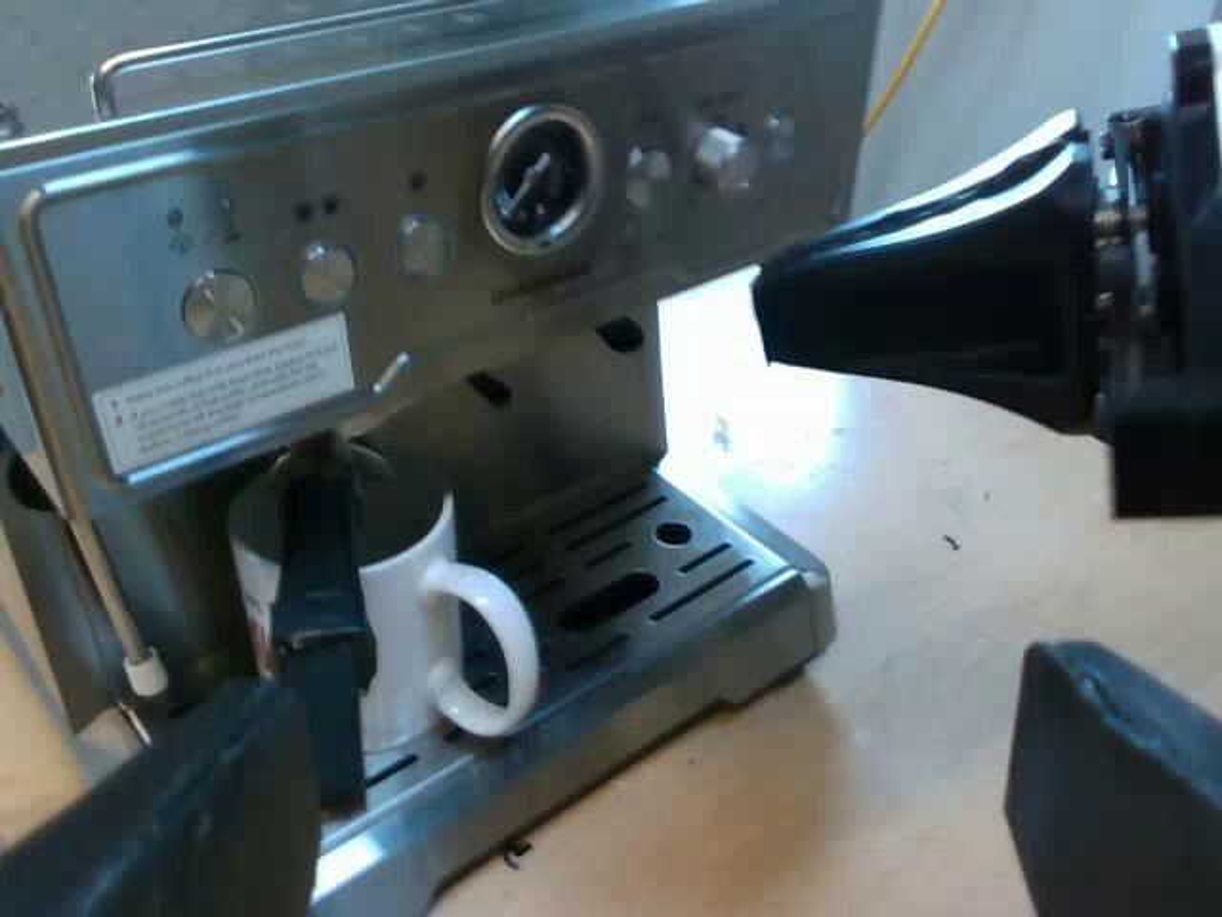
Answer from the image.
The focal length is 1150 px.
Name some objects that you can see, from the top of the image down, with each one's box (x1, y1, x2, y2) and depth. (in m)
1. silver espresso machine: [0, 0, 878, 913]; 0.334 m
2. black portafilter: [754, 34, 1222, 516]; 0.222 m
3. white mug: [229, 457, 538, 751]; 0.412 m

